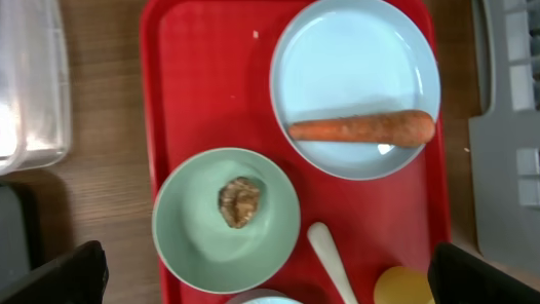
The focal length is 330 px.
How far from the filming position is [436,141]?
35.7 cm

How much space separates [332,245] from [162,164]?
0.595 ft

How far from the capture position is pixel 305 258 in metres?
0.337

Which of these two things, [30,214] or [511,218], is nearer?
[30,214]

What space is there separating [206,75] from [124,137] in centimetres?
9.3

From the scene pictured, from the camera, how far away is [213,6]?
313 mm

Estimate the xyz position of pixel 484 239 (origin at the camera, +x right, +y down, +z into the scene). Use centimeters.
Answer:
(24.3, 10.0, 37.8)

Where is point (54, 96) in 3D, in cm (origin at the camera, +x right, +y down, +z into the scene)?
(-18.5, -4.8, 28.2)

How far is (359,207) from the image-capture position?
13.77 inches

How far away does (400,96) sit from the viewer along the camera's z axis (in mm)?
355

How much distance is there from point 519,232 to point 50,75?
47.0cm

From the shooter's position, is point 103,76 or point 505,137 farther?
point 505,137

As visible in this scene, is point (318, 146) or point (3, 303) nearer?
point (3, 303)

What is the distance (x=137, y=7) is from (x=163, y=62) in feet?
0.183

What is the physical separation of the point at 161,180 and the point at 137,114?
64 millimetres

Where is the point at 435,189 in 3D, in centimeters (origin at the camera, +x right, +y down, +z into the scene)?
(18.0, 4.1, 36.2)

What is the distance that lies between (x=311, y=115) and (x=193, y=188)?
5.28 inches

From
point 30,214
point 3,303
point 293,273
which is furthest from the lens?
point 293,273

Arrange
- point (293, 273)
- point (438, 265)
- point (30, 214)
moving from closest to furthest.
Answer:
point (438, 265), point (30, 214), point (293, 273)

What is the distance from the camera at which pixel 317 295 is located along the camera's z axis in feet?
1.117

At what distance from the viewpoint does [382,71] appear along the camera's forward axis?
13.80 inches

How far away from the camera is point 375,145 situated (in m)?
0.348

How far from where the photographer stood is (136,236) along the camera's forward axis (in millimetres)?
303
